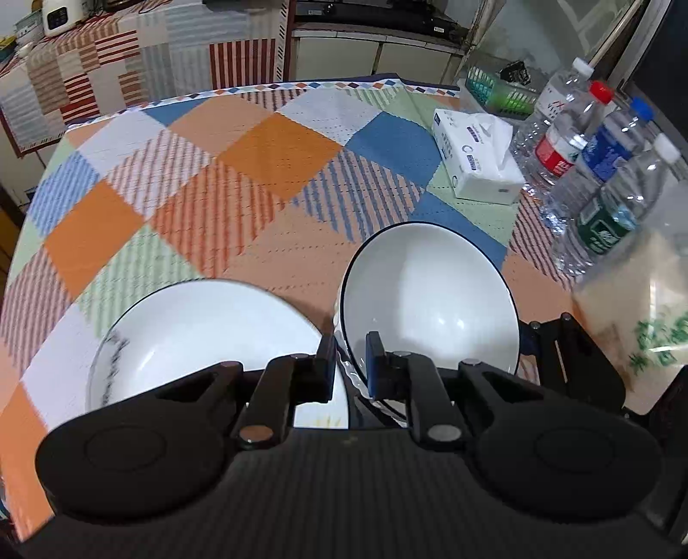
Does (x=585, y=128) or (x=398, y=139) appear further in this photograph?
(x=398, y=139)

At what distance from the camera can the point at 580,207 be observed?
1.038ft

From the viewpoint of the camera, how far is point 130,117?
0.39m

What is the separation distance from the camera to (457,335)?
0.19m

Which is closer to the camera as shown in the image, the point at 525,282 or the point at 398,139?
the point at 525,282

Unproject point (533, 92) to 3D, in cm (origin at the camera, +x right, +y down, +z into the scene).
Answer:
(29.3, -27.4, 39.0)

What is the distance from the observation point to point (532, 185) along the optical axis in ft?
1.37

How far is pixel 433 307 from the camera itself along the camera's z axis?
19.7 cm

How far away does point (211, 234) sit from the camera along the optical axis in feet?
1.03

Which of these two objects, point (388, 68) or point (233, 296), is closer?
point (233, 296)

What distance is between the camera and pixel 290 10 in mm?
860

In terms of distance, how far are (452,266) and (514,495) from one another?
0.542 feet

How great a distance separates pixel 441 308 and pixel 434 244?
1.62 inches

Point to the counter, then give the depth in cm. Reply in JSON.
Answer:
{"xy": [241, 181], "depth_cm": 35.5}

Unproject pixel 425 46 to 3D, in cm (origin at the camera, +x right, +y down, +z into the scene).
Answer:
(32.3, -92.1, 109.5)

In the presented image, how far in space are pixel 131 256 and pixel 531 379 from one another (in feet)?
1.45

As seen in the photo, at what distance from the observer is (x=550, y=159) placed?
36.4 cm
